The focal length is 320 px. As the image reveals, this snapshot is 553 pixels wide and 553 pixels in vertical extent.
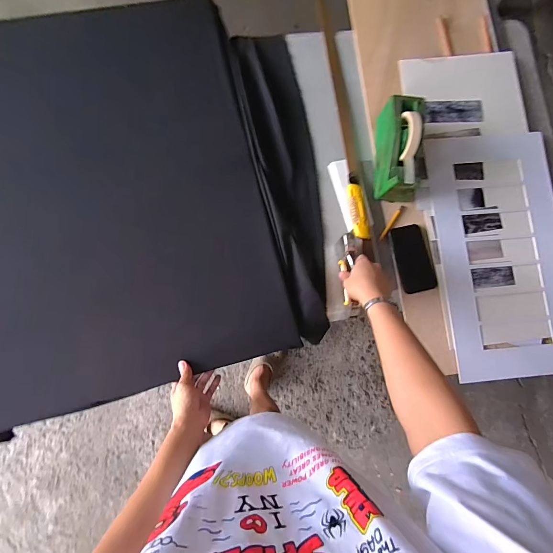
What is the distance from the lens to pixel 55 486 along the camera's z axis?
123.5 centimetres

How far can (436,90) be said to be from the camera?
803 millimetres

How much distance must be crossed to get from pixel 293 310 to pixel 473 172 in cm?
55.0

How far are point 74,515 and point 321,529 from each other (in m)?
1.397

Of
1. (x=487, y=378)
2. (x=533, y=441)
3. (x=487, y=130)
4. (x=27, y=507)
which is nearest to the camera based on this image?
(x=487, y=378)

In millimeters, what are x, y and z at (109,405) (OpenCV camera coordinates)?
(-656, 508, 1270)

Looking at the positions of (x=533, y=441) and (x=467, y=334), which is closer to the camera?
(x=467, y=334)

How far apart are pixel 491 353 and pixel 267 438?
538 millimetres

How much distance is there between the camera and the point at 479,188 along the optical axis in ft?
2.529

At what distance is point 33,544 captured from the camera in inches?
47.50

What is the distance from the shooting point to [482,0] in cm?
83.9

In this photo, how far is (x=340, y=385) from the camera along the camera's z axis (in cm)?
140.6

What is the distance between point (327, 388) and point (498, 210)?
37.24 inches

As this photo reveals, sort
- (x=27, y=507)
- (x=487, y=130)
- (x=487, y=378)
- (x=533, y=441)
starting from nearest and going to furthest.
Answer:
(x=487, y=378)
(x=487, y=130)
(x=27, y=507)
(x=533, y=441)

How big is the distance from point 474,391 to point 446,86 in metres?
1.352

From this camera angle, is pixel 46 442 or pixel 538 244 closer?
pixel 538 244

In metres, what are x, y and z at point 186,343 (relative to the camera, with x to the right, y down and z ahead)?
(-0.180, 0.134, 0.645)

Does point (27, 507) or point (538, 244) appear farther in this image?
point (27, 507)

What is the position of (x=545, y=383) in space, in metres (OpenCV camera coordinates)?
(1.266, 0.505, 1.524)

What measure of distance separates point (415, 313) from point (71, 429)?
1335 millimetres

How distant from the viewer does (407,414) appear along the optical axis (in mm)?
414

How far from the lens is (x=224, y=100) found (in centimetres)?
72.4

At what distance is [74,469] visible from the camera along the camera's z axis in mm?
1250
